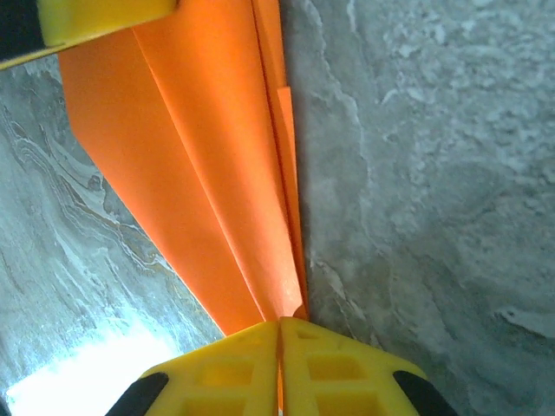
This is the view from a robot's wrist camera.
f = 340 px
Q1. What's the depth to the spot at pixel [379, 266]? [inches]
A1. The camera is 3.0 in from the spot at pixel [379, 266].

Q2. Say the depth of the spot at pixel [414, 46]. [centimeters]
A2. That's 6.2 cm.

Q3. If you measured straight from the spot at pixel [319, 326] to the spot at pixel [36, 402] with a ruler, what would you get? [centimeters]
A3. Around 26.7 cm, point to point.

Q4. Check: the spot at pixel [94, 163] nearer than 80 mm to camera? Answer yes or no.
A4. no

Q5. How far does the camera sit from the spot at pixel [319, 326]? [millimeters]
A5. 89 mm or so.

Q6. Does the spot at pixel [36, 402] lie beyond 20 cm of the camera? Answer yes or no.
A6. yes

